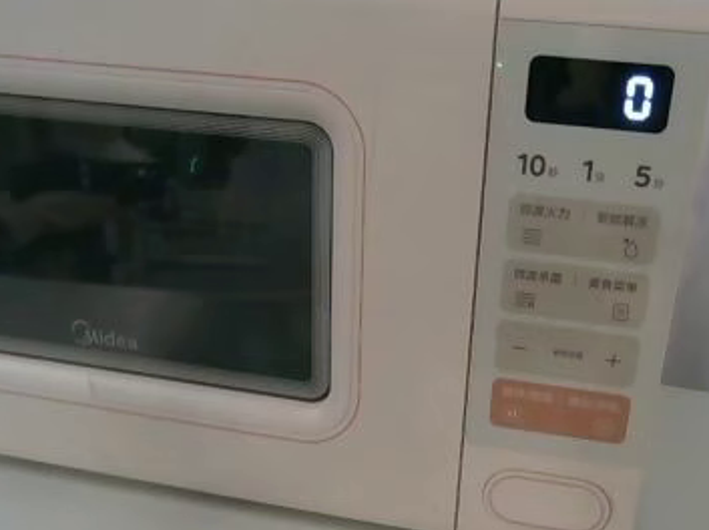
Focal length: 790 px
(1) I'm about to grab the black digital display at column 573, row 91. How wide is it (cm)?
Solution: Close to 2.3 centimeters.
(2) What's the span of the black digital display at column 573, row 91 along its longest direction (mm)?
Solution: I'd guess 52 millimeters.
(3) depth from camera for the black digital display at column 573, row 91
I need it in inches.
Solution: About 11.5 inches from the camera.
